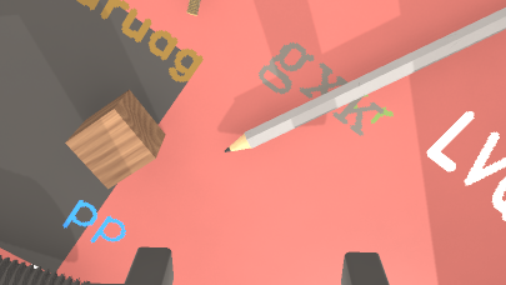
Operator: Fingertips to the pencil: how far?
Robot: The straight-line distance between the gripper tips and the pencil is 9.6 cm.
